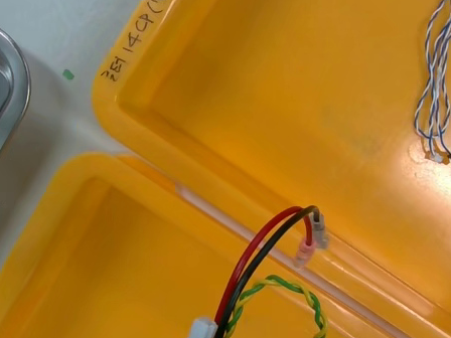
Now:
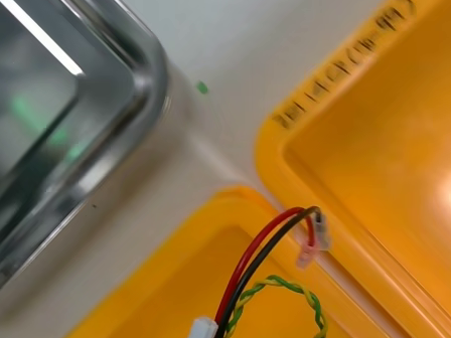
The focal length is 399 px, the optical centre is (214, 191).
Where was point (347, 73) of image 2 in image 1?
[152, 23]
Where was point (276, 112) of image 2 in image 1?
[102, 68]
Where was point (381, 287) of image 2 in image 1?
[234, 205]
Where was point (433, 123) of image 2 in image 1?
[272, 63]
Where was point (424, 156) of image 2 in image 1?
[273, 94]
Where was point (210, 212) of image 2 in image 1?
[70, 169]
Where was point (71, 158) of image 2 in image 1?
out of view
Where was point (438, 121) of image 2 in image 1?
[276, 60]
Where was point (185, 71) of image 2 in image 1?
[50, 63]
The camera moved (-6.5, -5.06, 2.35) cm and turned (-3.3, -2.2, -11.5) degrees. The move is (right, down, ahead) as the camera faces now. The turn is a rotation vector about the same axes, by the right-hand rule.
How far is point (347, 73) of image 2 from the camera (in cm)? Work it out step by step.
Match in image 1: (152, 23)
Lens distortion: small
Without the rotation = (152, 23) rotated by (3.3, 2.2, 11.5) degrees = (204, -12)
Parallax in x = 204 − 347 = -143 px
Pixels from centre = 204 − 214 = -10 px
Depth = (focal length × move right − pixels from centre × move ahead) ÷ parallax = (399 × (-6.5) − (-10) × 2.35) ÷ (-143) = (-2593.5 − (-23.5)) ÷ (-143) = -2570 ÷ (-143) = 18.0 cm
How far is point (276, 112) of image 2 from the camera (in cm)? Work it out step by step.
Match in image 1: (102, 68)
Lens distortion: small
Without the rotation = (102, 68) rotated by (3.3, 2.2, 11.5) degrees = (145, 25)
Parallax in x = 145 − 276 = -131 px
Pixels from centre = 145 − 214 = -69 px
Depth = (focal length × move right − pixels from centre × move ahead) ÷ parallax = (399 × (-6.5) − (-69) × 2.35) ÷ (-131) = (-2593.5 − (-162.15)) ÷ (-131) = -2431.35 ÷ (-131) = 18.6 cm
